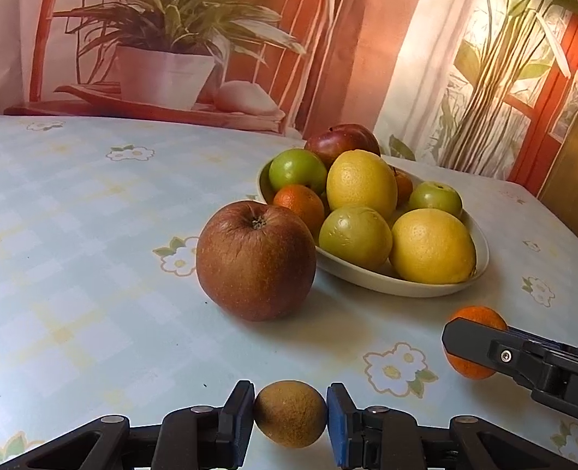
Q1. i need the depth for the spot at pixel x=294, y=392
Answer in centimetres.
A1. 13cm

Q2. i need the depth for the cream oval bowl @ x=405, y=286
Answer in centimetres.
A2. 24cm

Q3. i need the depth for the spot at pixel x=30, y=361
Answer in centimetres.
A3. 16cm

Q4. i need the depth for the large brownish-red apple @ x=256, y=261
Answer in centimetres.
A4. 20cm

Q5. i need the depth for the small brown kiwi @ x=291, y=414
Answer in centimetres.
A5. 13cm

Q6. i need the depth for the spot at pixel x=427, y=199
Answer in centimetres.
A6. 33cm

Q7. Tell which is farther away: the spot at pixel x=576, y=253 or the spot at pixel x=80, y=247.
A7. the spot at pixel x=576, y=253

